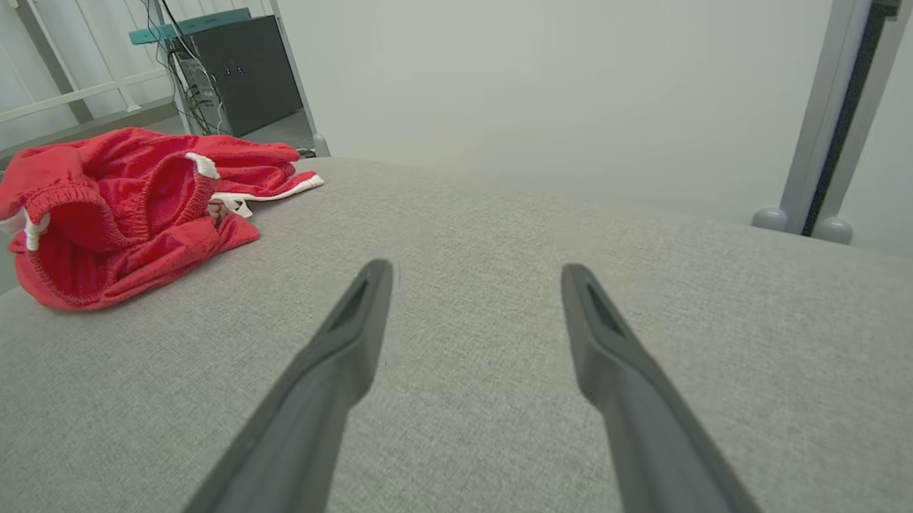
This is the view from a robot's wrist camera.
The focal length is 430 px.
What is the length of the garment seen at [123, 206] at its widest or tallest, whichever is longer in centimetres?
24.3
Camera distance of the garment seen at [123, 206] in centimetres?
32.9
